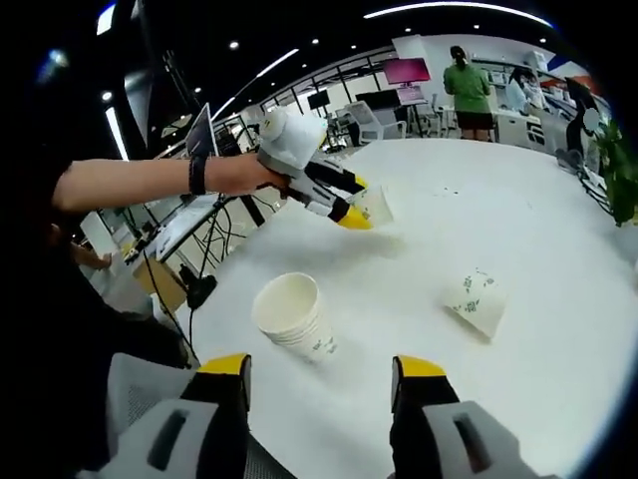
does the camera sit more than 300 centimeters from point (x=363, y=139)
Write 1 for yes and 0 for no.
0
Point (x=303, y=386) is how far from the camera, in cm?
I'd say 22.5 centimeters.
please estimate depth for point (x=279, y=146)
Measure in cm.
20.7 centimeters.
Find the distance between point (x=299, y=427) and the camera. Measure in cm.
Point (x=299, y=427) sits about 18.2 centimeters away.
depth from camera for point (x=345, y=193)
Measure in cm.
I'd estimate 59.9 centimeters.
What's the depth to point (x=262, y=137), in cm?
The camera is 20.1 centimeters from point (x=262, y=137).
